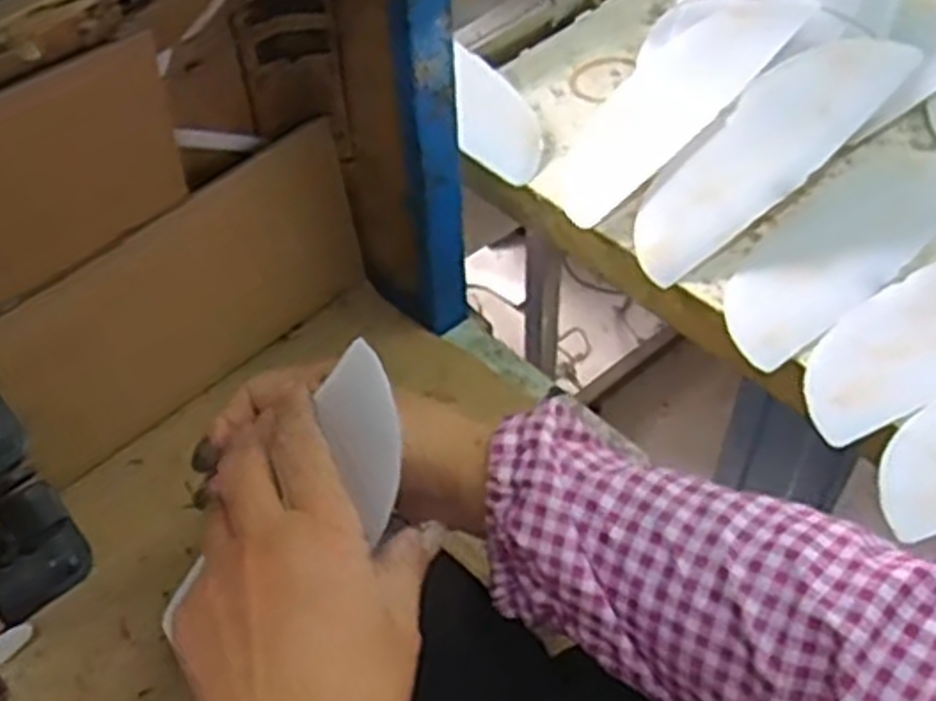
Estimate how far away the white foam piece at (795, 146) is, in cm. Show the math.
Edge pixels: (889, 40), (649, 279)
Real size ≈ 19.9 cm
Size in pixels = sqrt((889 - 649)^2 + (279 - 40)^2) = 339 px
Focal length ≈ 1000 px
Depth = focal length * real size / size in pixels = 1000 * 19.9 / 339 = 58.7 cm
